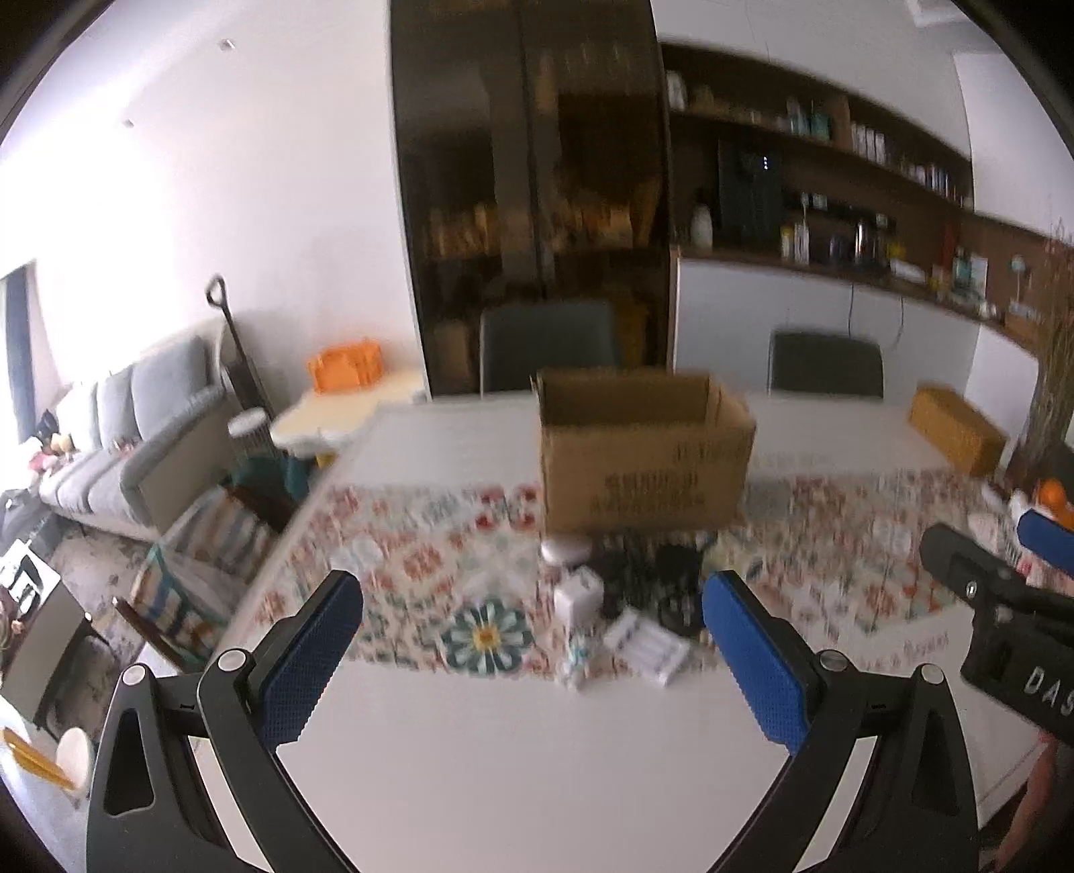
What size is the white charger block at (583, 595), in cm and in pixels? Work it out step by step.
Real size ≈ 5.5 cm
Edge pixels: (559, 619), (600, 579)
Size in the image = √((600 - 559)² + (619 - 579)²) = 57 px
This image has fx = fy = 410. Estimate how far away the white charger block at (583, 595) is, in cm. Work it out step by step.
Depth = focal length · real size / size in the image = 410 · 5.5 / 57 = 39.6 cm
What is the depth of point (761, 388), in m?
1.224
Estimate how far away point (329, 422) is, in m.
1.378
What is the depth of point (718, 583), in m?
0.099
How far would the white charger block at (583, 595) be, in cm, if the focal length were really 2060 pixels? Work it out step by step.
Depth = focal length · real size / size in the image = 2060 · 5.5 / 57 = 198.8 cm
